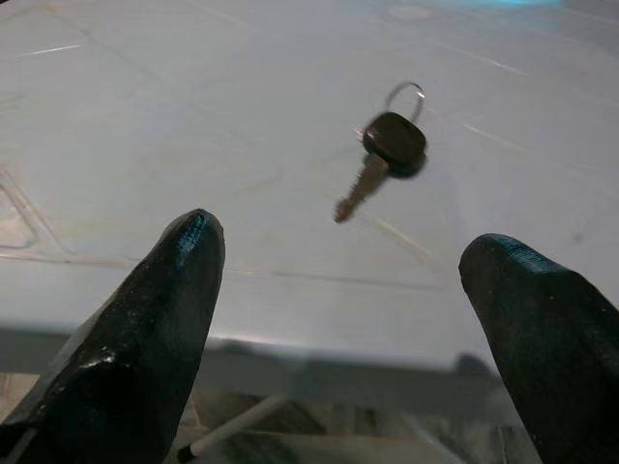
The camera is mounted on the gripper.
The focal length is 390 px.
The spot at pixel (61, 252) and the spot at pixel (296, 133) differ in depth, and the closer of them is the spot at pixel (61, 252).
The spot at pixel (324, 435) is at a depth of 84.5 centimetres.
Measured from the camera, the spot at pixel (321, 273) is 17.5 centimetres away.
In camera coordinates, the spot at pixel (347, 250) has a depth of 18.4 centimetres.
